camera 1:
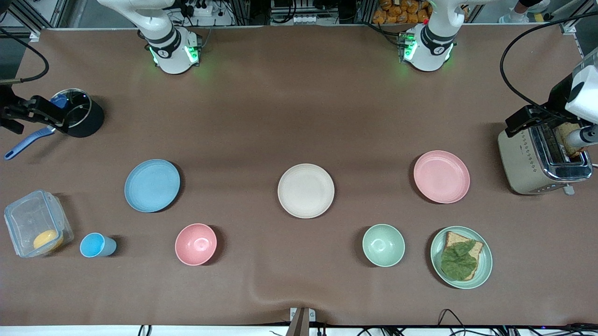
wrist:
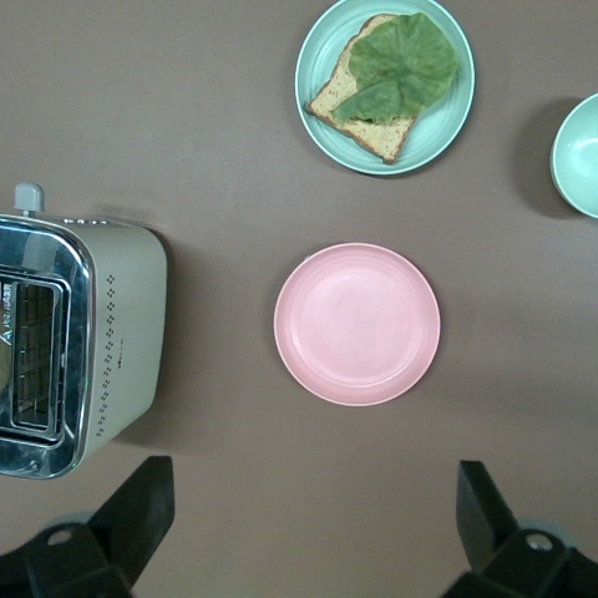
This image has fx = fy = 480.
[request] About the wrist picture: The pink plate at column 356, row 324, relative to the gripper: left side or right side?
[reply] Right
